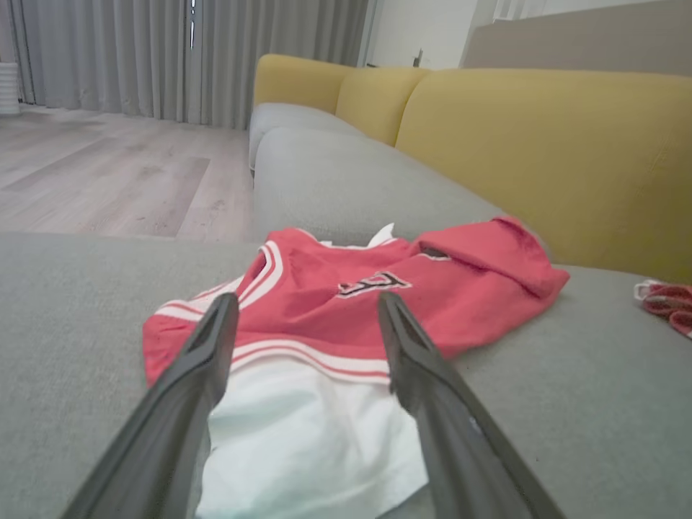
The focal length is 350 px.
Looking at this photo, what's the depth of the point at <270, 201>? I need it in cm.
72.8 cm
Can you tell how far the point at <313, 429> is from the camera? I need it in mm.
162 mm
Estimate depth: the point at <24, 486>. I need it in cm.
12.7 cm
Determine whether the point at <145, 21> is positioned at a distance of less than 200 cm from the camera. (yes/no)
no
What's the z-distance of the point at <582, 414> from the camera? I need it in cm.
24.1 cm
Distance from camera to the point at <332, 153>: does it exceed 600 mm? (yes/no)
yes
